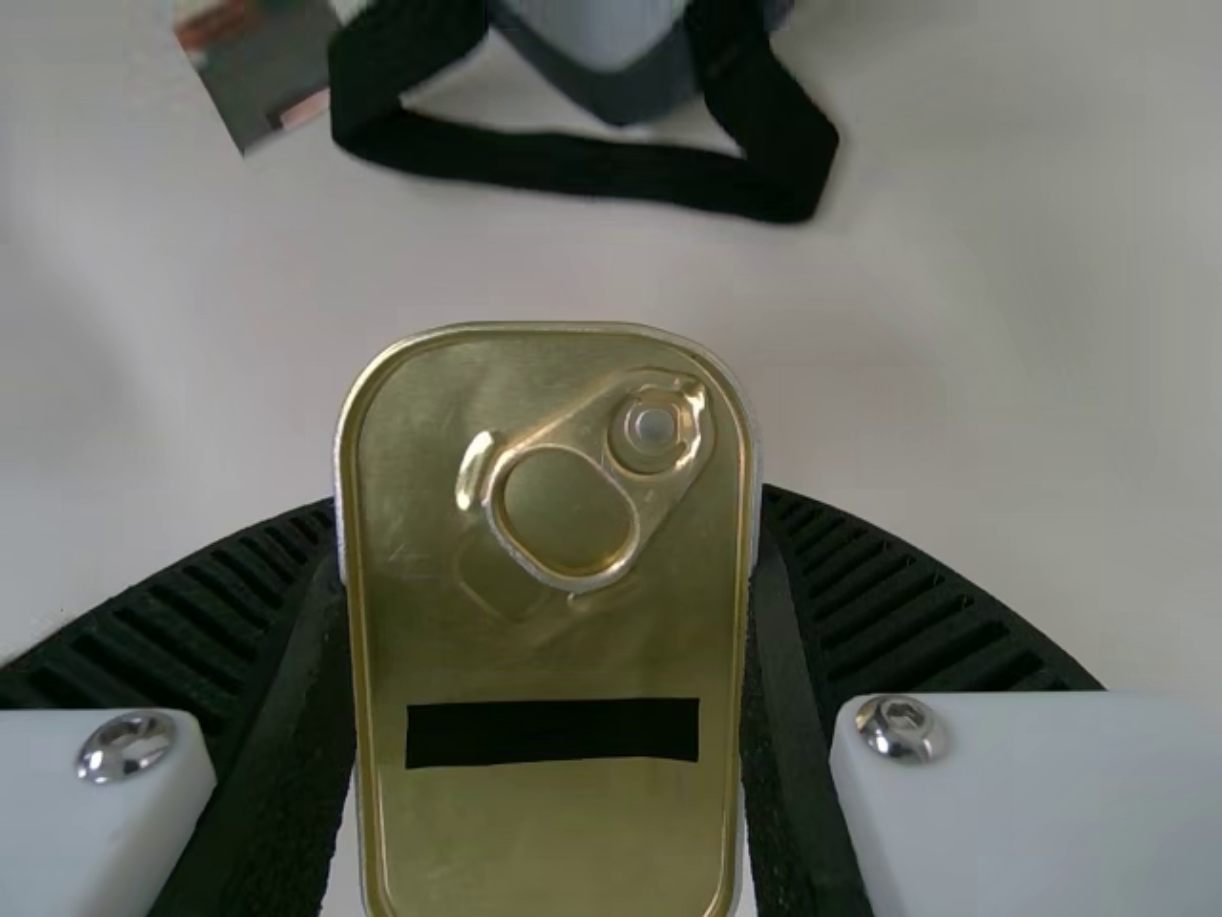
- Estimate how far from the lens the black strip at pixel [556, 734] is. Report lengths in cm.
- Approximately 10 cm.
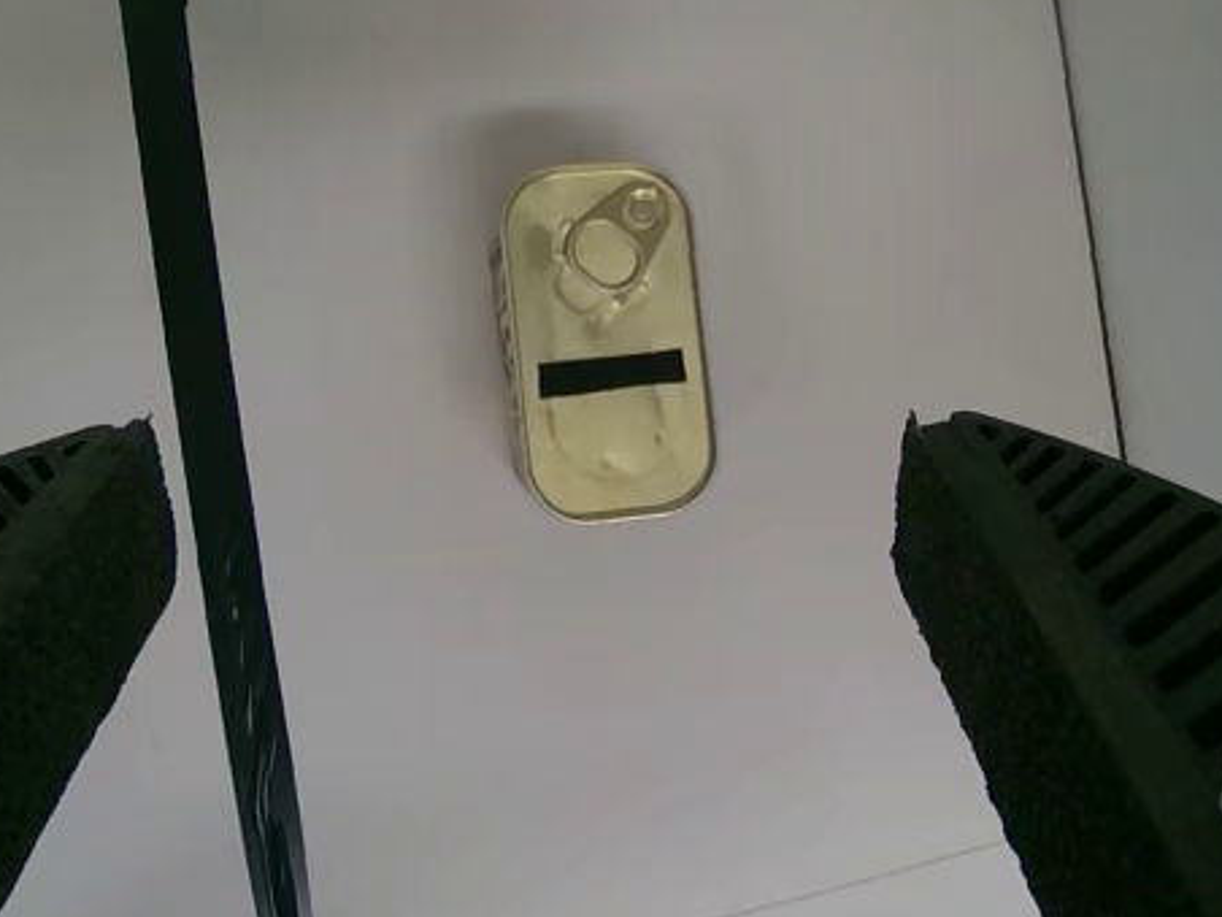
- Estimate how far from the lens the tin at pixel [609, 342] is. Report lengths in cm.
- Approximately 30 cm.
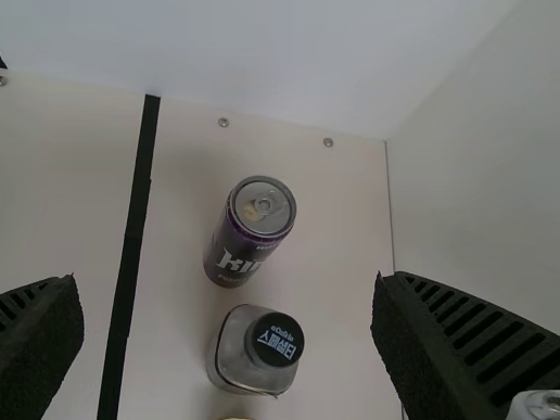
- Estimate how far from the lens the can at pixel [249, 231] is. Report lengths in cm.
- Approximately 33 cm.
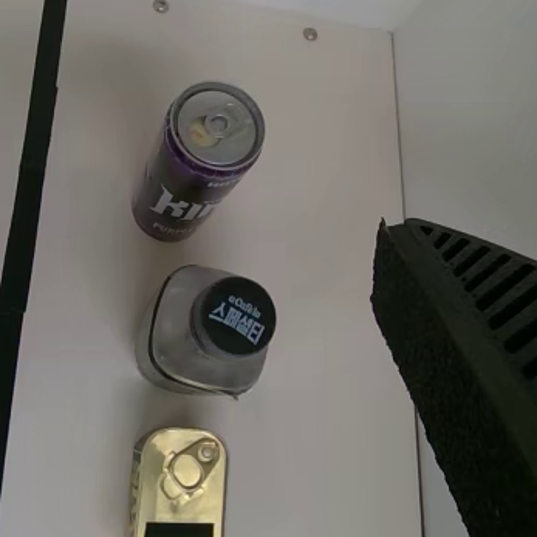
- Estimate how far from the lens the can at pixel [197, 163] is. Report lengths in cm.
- Approximately 33 cm.
